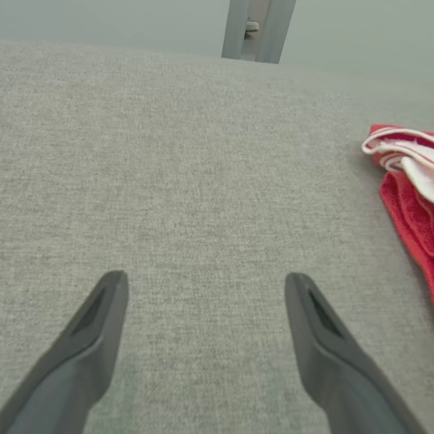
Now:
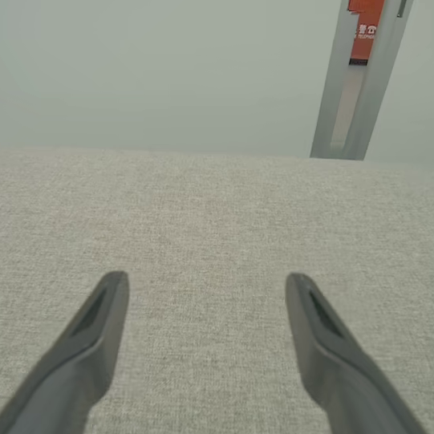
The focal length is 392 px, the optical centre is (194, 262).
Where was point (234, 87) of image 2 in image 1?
out of view
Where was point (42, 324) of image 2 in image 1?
out of view
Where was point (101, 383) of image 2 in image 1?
on the gripper
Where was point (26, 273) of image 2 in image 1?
out of view
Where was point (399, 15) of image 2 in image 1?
out of view
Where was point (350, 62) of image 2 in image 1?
out of view
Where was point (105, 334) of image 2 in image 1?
on the gripper
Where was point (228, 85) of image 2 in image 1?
out of view
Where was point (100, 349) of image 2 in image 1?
on the gripper
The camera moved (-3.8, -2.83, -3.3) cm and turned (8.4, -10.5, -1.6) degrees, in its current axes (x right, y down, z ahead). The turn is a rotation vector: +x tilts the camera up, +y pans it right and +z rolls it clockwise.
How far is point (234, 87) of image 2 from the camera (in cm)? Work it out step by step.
In image 1: out of view, so can't triangulate
Estimated depth ≈ 61.2 cm
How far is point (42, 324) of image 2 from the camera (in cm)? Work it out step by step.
In image 1: out of view, so can't triangulate
Estimated depth ≈ 20.2 cm
